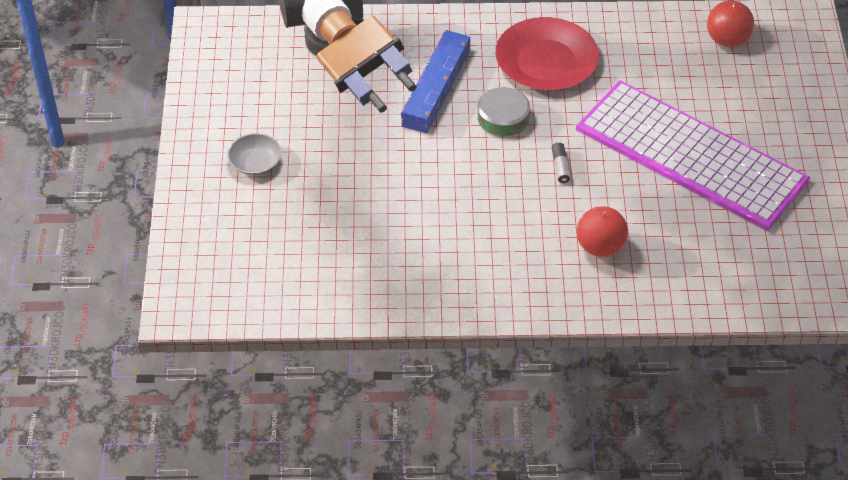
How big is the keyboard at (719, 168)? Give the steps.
Actual span ~ 35.7 cm
Edges: (595, 105), (789, 204)
Apparent span = sqrt((789 - 595)**2 + (204 - 105)**2) = 218 px
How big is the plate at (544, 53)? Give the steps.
Actual span ~ 17.3 cm
Edges: (495, 53), (598, 53)
Apparent span = 598 - 495 = 103 px
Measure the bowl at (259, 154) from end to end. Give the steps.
Actual span ~ 8.4 cm
Edges: (227, 154), (280, 154)
Apparent span = 280 - 227 = 53 px
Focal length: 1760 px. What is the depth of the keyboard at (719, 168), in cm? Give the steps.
Depth = focal length * actual span / apparent span = 1760 * 35.7 / 218 = 288.2 cm
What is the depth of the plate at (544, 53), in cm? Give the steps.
Depth = focal length * actual span / apparent span = 1760 * 17.3 / 103 = 295.6 cm
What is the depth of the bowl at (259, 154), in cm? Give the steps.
Depth = focal length * actual span / apparent span = 1760 * 8.4 / 53 = 278.9 cm
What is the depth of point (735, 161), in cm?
280.1
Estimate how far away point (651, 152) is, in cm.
281.0
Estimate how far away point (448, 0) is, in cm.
352.7
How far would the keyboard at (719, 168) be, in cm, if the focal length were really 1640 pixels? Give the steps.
Depth = focal length * actual span / apparent span = 1640 * 35.7 / 218 = 268.6 cm
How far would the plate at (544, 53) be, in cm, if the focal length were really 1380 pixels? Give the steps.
Depth = focal length * actual span / apparent span = 1380 * 17.3 / 103 = 231.8 cm
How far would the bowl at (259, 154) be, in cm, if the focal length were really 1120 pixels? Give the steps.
Depth = focal length * actual span / apparent span = 1120 * 8.4 / 53 = 177.5 cm
